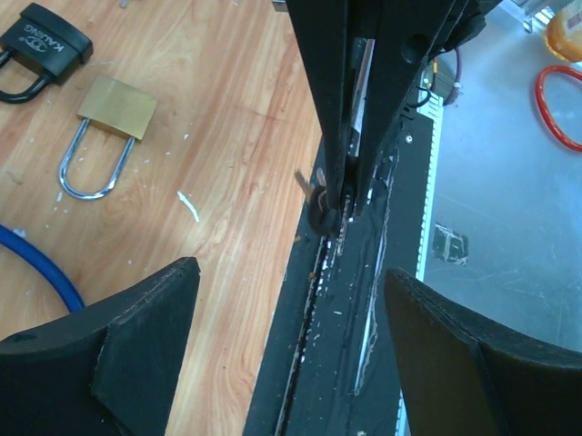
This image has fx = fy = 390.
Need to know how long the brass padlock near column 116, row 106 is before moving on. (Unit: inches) Probably 4.4 inches.
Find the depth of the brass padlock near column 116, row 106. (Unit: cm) Around 35.0 centimeters.
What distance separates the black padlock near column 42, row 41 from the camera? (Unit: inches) About 12.9 inches from the camera.
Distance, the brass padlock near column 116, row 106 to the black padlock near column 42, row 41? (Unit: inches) Around 3.0 inches.
